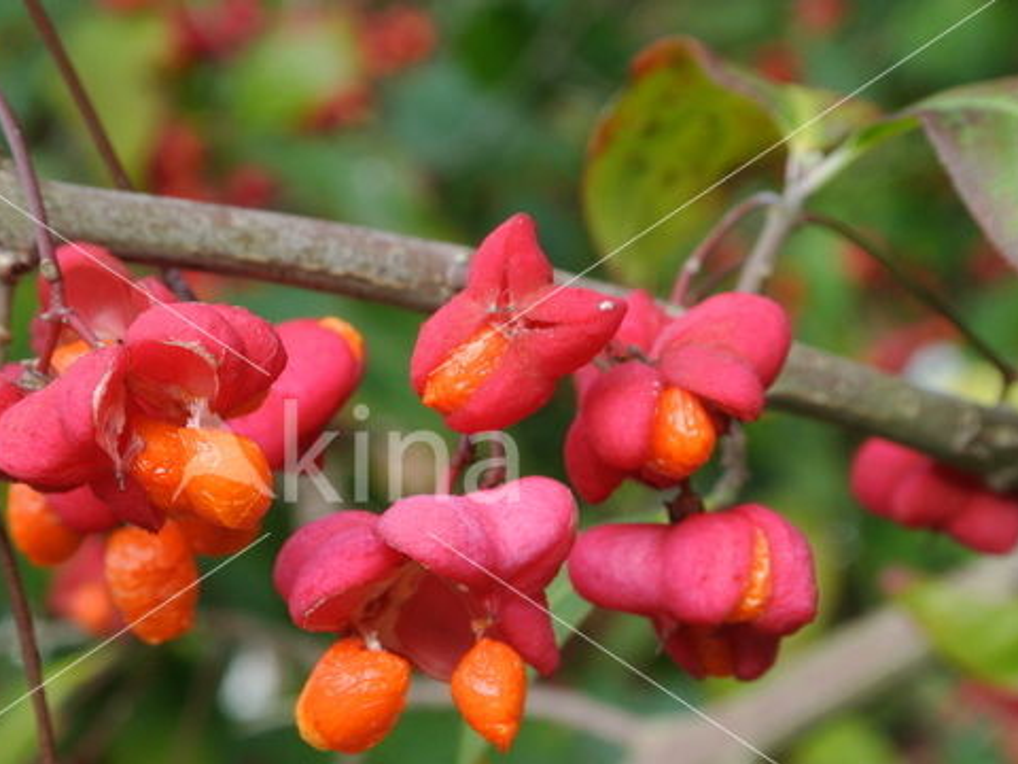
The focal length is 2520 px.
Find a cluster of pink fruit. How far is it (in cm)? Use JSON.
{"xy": [527, 525], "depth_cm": 11.7}
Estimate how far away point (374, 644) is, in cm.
12.2
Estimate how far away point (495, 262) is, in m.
0.12
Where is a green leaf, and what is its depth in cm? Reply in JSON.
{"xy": [698, 149], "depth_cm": 17.7}
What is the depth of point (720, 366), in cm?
12.4
